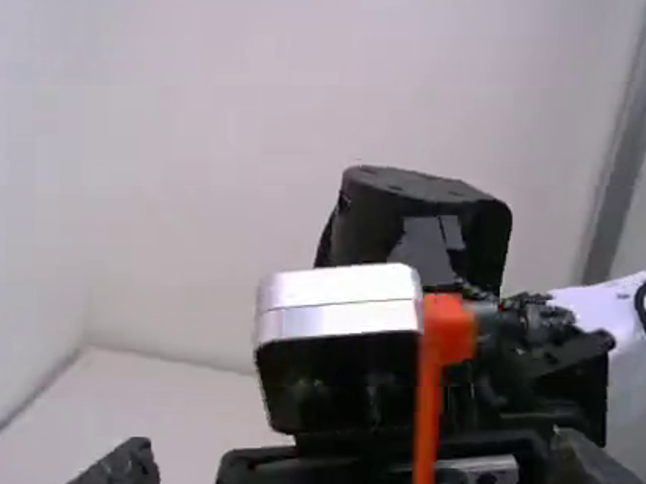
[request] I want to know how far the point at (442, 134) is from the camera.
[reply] 35.3 in
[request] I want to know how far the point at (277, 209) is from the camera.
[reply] 37.7 in
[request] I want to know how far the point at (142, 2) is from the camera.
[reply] 34.8 in
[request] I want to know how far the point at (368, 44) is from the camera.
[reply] 34.3 in
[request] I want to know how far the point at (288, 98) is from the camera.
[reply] 35.6 in
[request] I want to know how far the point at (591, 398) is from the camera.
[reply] 10.9 in
